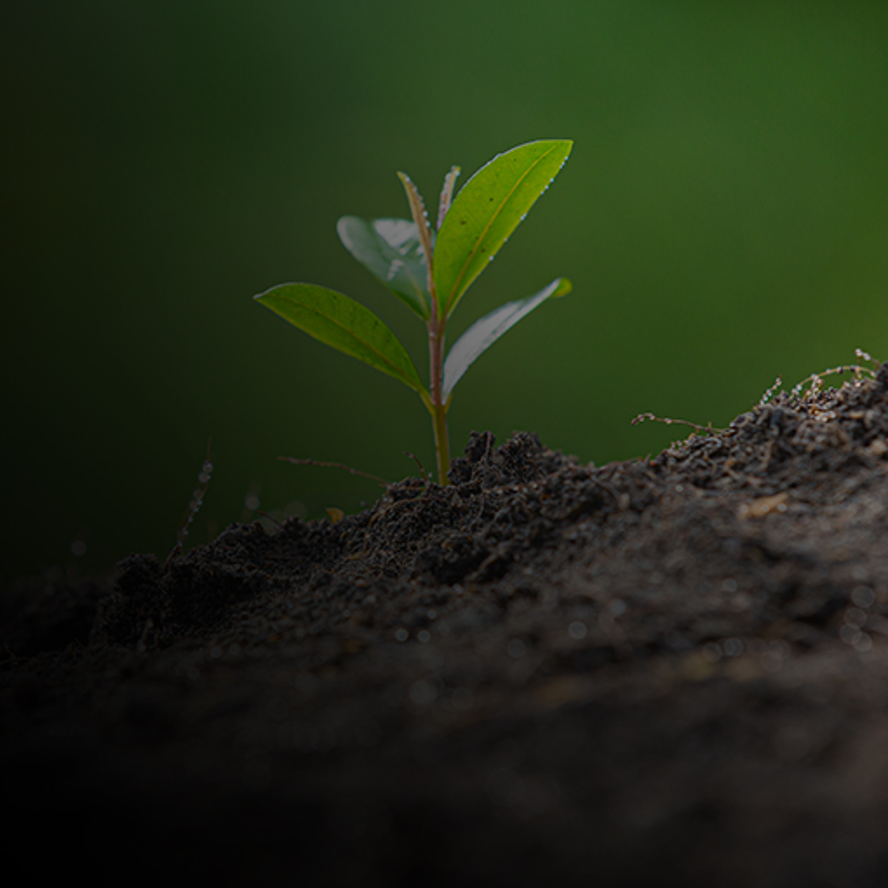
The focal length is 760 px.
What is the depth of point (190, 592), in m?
0.16
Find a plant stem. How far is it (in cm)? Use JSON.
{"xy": [437, 394], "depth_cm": 19.5}
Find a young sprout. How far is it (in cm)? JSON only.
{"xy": [430, 275], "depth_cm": 19.1}
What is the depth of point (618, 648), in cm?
10.5
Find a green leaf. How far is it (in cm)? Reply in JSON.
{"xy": [491, 213], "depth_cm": 18.3}
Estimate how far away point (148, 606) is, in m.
0.16
